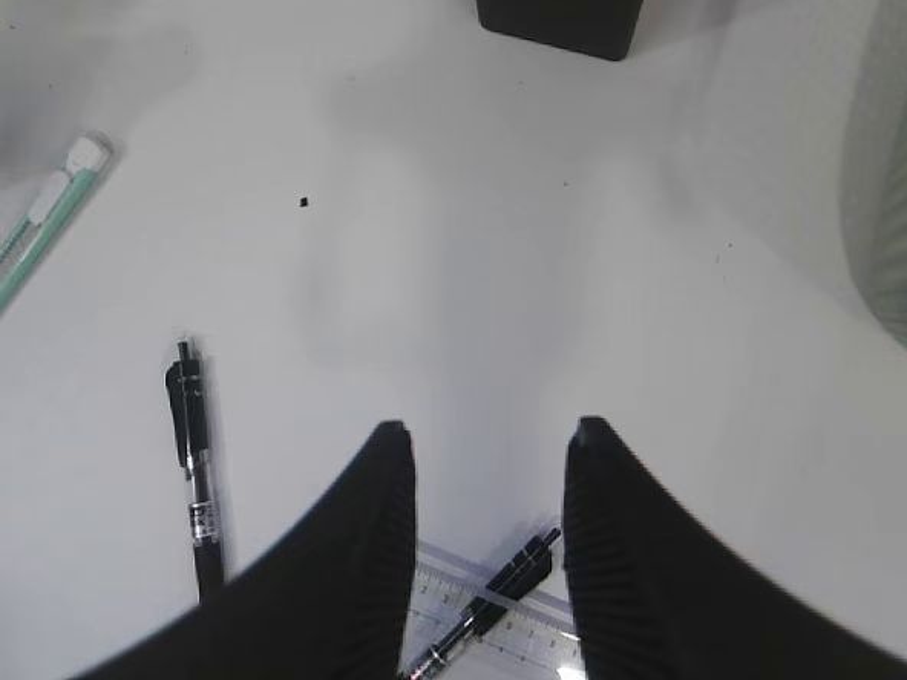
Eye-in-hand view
What left-right shift would put the TCP in line with the ruler @ x=506, y=619? Round it. Answer in a sentence.
Taken left-right from the claw, the ruler @ x=506, y=619 is located 1 centimetre right.
Along the gripper frame's vertical axis, how far is the ruler @ x=506, y=619 from where the gripper points? Round it. Answer in a sentence.
In the wrist camera image, the vertical offset of the ruler @ x=506, y=619 from the gripper's pointing line is 20 centimetres down.
How far forward of the tool tip is the ruler @ x=506, y=619, along the tool axis? Round it. Answer in a sentence.
Measured along the approach axis, the fingertips are short of the ruler @ x=506, y=619 by 15 centimetres.
